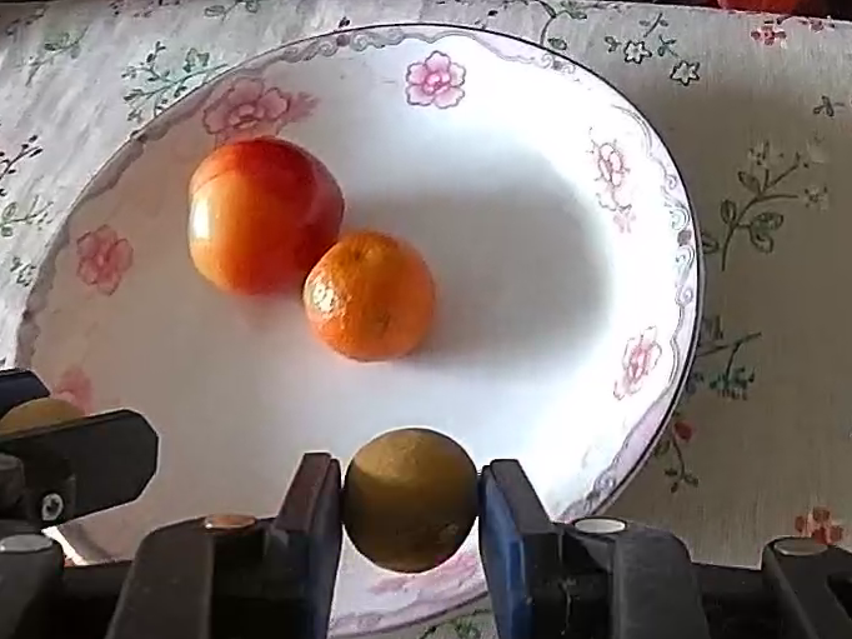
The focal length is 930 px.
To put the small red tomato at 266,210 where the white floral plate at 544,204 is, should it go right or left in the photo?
right
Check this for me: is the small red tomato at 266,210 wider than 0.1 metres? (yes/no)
no
